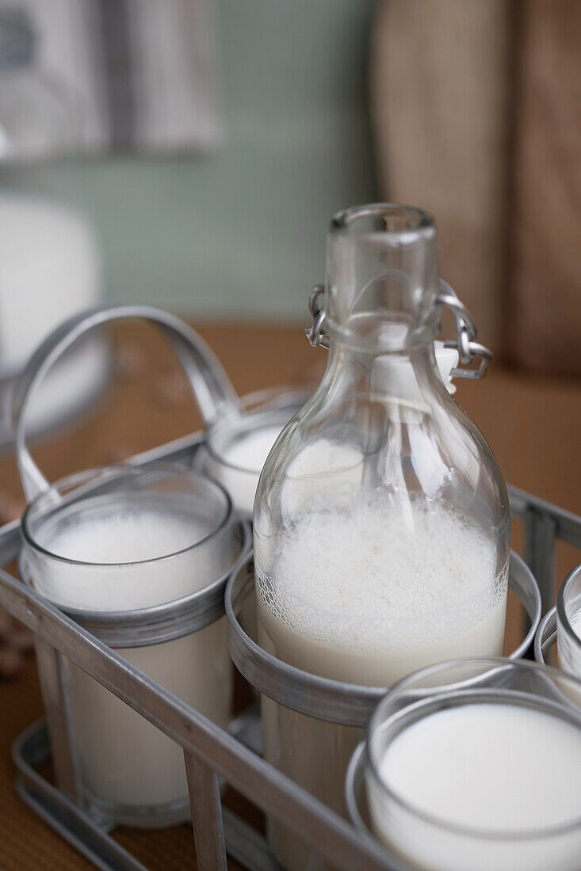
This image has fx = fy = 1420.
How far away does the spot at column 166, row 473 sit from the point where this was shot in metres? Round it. approximately 0.52m
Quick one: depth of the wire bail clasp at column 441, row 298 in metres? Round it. approximately 0.41m
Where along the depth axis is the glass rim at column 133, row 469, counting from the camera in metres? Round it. approximately 0.52m
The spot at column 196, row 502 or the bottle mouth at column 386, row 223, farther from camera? the spot at column 196, row 502
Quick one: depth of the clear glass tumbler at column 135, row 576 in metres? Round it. approximately 0.46m
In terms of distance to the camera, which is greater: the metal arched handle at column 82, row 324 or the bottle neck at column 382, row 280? the metal arched handle
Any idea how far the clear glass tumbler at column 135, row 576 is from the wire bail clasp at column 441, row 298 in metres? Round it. approximately 0.14m
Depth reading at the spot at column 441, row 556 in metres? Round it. approximately 0.42m
